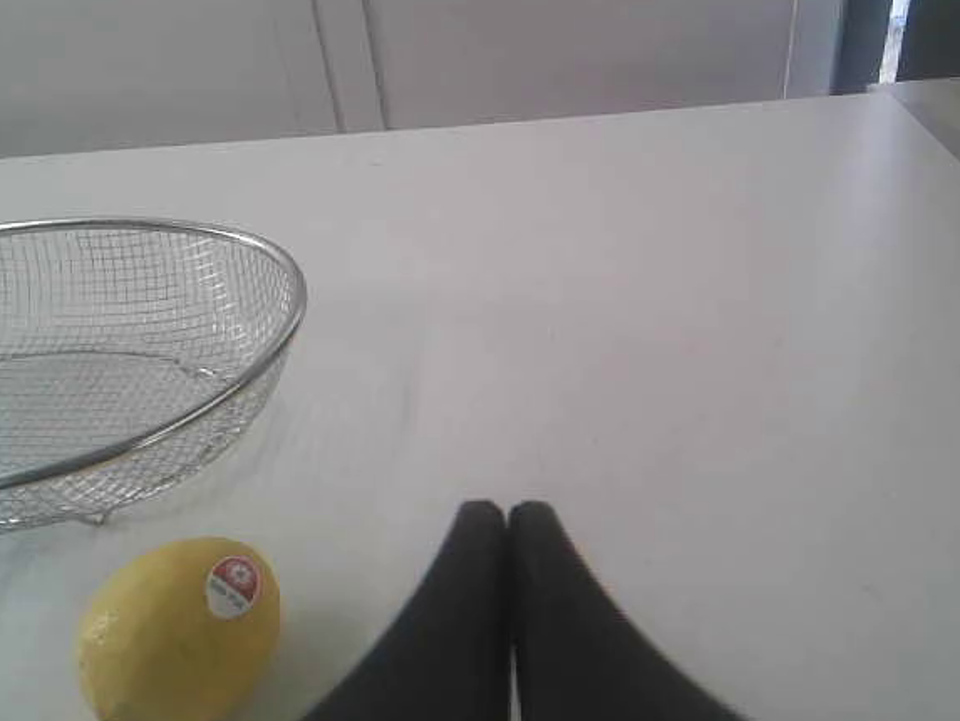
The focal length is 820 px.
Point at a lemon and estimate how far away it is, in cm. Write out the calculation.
Position in the image: (181, 634)
Opposite edges: (79, 638), (278, 638)
Size in pixels = 278 − 79 = 199 px
True size ≈ 6.0 cm
Distance from the camera = focal length × true size ÷ size in pixels = 820 × 6.0 ÷ 199 = 24.7 cm
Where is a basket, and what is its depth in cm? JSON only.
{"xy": [289, 306], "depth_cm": 37.0}
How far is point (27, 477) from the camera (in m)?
0.296
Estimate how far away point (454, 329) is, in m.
0.454
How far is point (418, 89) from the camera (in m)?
1.045
